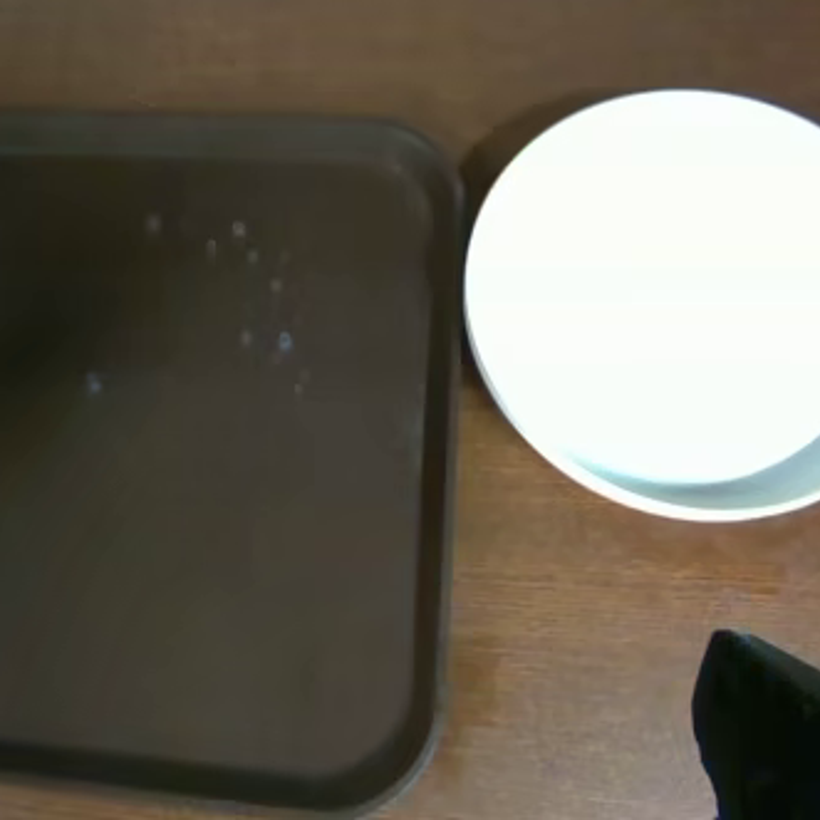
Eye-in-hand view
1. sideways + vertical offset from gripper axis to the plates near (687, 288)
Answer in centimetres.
right: 16.7 and down: 4.3
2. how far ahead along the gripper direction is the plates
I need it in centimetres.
26.8
